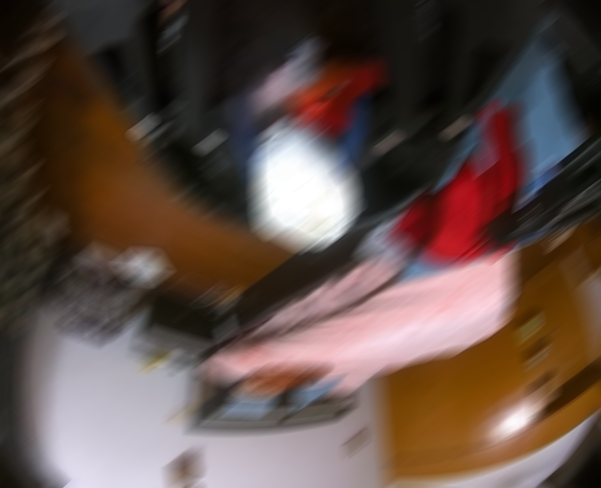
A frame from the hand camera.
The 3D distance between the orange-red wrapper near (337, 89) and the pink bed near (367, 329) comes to 0.78 m.
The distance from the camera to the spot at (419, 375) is 2.54 m.
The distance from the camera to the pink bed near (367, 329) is 0.79 m.
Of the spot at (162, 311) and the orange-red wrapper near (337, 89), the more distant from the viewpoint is the spot at (162, 311).
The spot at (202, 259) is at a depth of 1.21 m.
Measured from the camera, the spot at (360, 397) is 2.58 m away.
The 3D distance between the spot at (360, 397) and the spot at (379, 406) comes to 0.52 m.
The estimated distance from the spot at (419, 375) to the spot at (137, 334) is 3.41 m.
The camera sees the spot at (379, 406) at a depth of 2.69 m.
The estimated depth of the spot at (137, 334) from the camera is 1.36 m.
